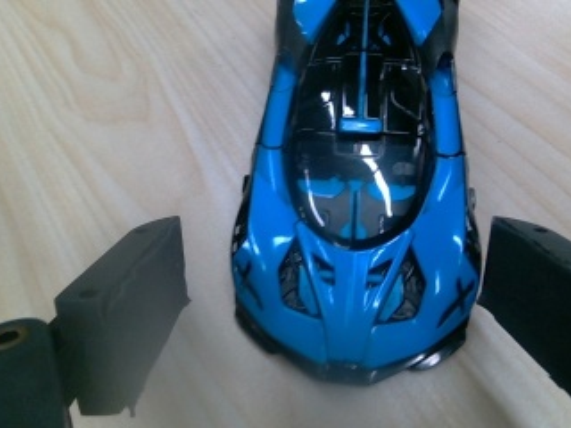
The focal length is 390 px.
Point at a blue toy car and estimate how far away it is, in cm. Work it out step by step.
Location: (355, 246)
Edges: (245, 191), (471, 191)
Span in pixels = 471 − 245 = 226 px
Real span ≈ 6.5 cm
Depth = focal length × real span ÷ span in pixels = 390 × 6.5 ÷ 226 = 11.2 cm
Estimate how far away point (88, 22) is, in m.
0.192
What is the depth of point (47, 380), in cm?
5.0
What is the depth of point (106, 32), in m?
0.187
